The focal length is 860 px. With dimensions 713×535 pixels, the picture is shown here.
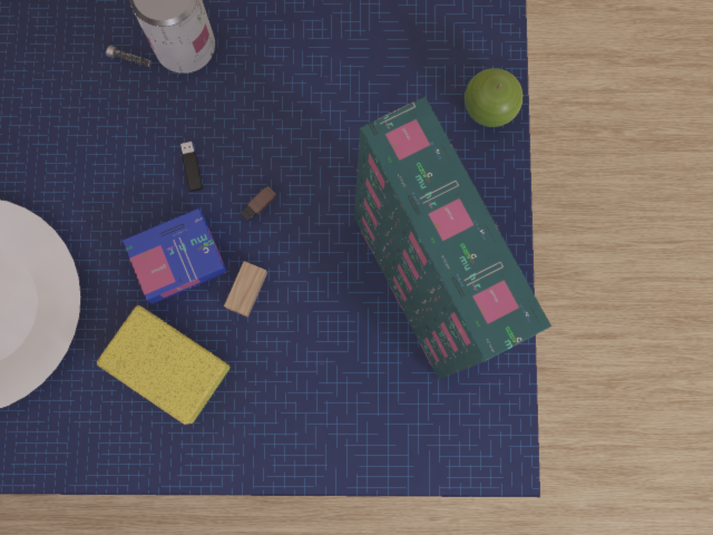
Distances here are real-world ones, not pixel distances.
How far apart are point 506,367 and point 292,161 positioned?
1.028 feet

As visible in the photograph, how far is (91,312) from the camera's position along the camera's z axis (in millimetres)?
891

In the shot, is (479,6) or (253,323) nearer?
(253,323)

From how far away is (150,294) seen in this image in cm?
86.6

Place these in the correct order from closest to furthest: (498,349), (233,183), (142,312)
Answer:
(498,349) → (142,312) → (233,183)

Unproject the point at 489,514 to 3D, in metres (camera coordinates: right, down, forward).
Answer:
(0.239, 0.443, 1.544)

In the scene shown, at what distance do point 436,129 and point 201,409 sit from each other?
40.0cm

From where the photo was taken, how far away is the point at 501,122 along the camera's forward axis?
2.948ft

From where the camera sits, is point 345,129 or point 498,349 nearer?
point 498,349

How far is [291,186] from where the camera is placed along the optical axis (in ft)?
3.011

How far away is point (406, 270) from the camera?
743 millimetres

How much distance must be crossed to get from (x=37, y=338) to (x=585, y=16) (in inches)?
50.33

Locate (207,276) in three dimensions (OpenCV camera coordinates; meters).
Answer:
(-0.153, 0.010, 0.883)

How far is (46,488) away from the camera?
860 mm

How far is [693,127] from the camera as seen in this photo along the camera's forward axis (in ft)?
5.499

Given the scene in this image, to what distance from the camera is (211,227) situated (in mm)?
909

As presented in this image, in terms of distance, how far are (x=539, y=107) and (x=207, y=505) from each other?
38.38 inches

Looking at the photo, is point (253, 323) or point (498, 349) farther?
point (253, 323)

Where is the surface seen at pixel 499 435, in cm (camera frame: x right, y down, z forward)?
(14.6, 17.1, 87.7)

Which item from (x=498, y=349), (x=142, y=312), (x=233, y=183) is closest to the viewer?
(x=498, y=349)

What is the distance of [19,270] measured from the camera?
89.3cm

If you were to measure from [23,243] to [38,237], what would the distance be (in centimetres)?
1.7

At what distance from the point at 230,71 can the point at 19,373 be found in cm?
38.5
